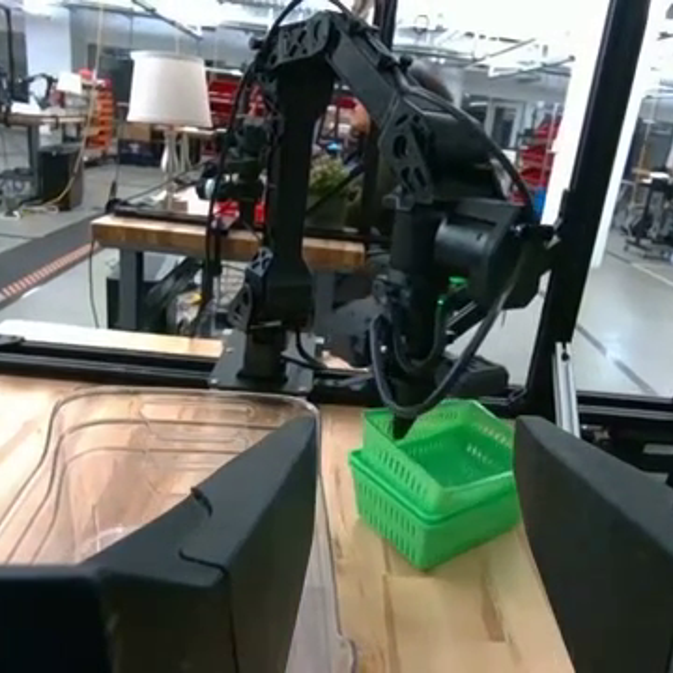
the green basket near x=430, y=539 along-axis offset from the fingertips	12.5 in
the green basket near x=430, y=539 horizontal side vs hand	right
